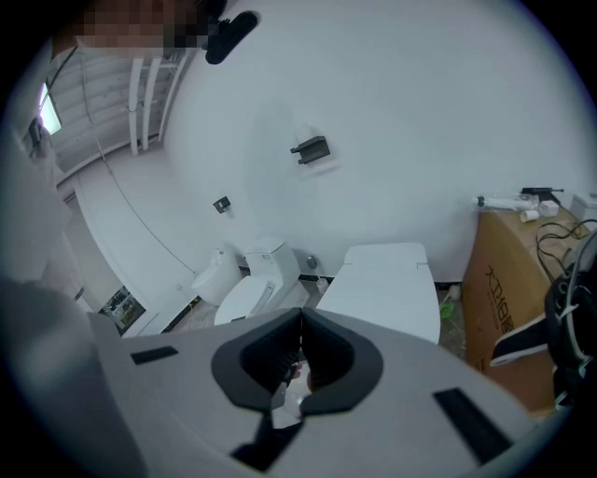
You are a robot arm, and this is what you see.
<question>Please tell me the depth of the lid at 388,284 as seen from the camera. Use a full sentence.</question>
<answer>From where the picture was taken, the lid at 388,284 is about 20.0 inches away.</answer>
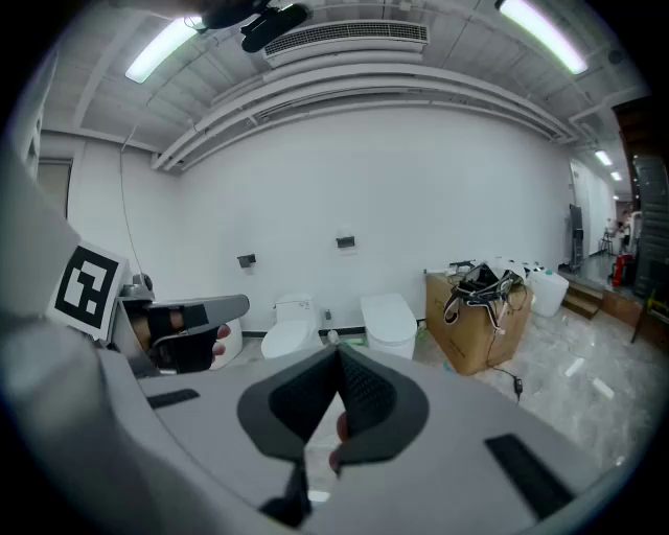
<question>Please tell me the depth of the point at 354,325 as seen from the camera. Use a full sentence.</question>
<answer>From where the picture was taken, the point at 354,325 is about 69.0 inches away.</answer>
